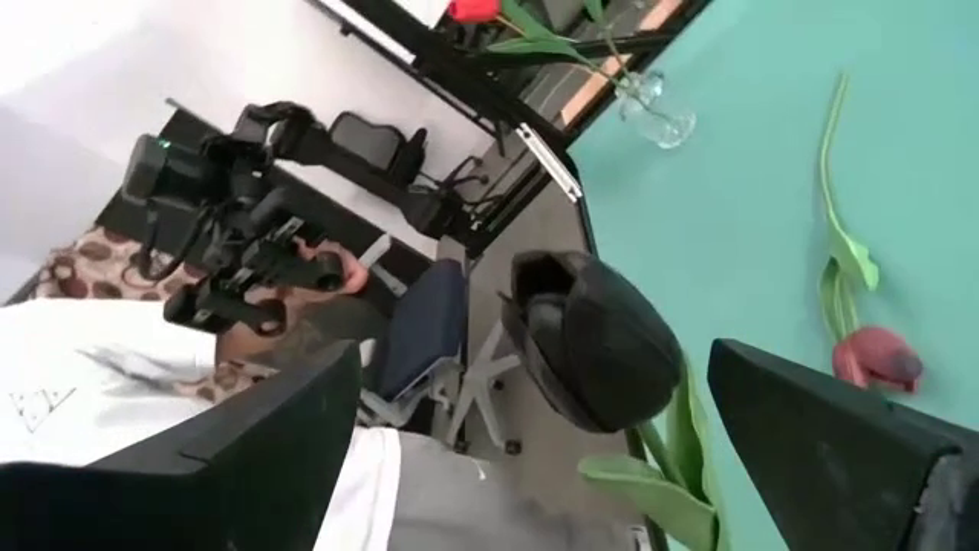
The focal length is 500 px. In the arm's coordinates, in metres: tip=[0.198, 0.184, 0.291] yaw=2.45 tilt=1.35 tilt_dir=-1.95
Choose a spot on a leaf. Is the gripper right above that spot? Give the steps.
Leaf: at (623, 475)
Spot straight below the gripper: (688, 429)
Offset right in the image ≈ -0.007 m
Offset up in the image ≈ -0.015 m
Image right, in the arm's axes = (cos(yaw), sin(yaw)) = (cos(2.45), sin(2.45)) = (-0.770, 0.638)
Image up, in the arm's axes = (-sin(yaw), cos(yaw)) = (-0.638, -0.770)
Move = offset right × image right + offset up × image up = -0.007 × (-0.770, 0.638) + (-0.015) × (-0.638, -0.770) = (0.015, 0.007) m
New position = tip + move = (0.198, 0.184) + (0.015, 0.007) = (0.213, 0.191) m
Distance to move = √(0.015² + 0.007²) = 0.017 m
Lined up (within 0.02 m)? 0.017 < 0.02, so yes
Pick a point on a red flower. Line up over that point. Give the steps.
Red flower: at (875, 357)
Spot straight below the gripper: (688, 429)
Offset right in the image ≈ 0.006 m
Offset up in the image ≈ 0.126 m
Image right, in the arm's axes = (cos(yaw), sin(yaw)) = (cos(2.45), sin(2.45)) = (-0.770, 0.638)
Image up, in the arm's axes = (-sin(yaw), cos(yaw)) = (-0.638, -0.770)
Move = offset right × image right + offset up × image up = 0.006 × (-0.770, 0.638) + 0.126 × (-0.638, -0.770) = (-0.085, -0.093) m
New position = tip + move = (0.198, 0.184) + (-0.085, -0.093) = (0.113, 0.091) m
Distance to move = √((-0.085)² + (-0.093)²) = 0.126 m
Lined up before moving (within 0.02 m)? 0.126 ≥ 0.02, so no
